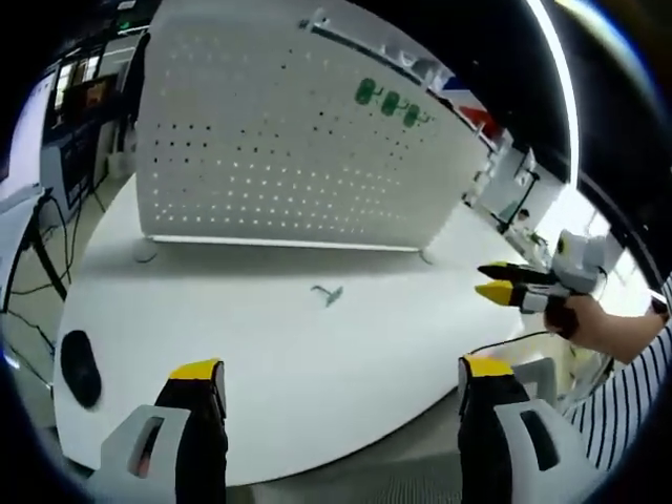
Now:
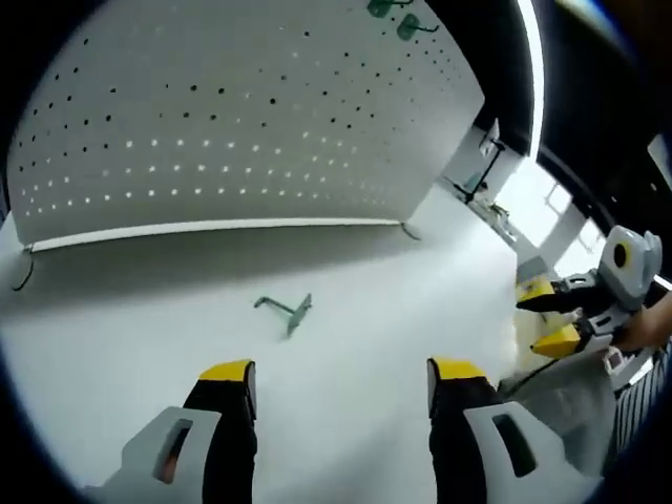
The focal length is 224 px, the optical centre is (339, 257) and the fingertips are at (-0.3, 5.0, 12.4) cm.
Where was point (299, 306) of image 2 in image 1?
[334, 292]
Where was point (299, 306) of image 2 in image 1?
[334, 292]
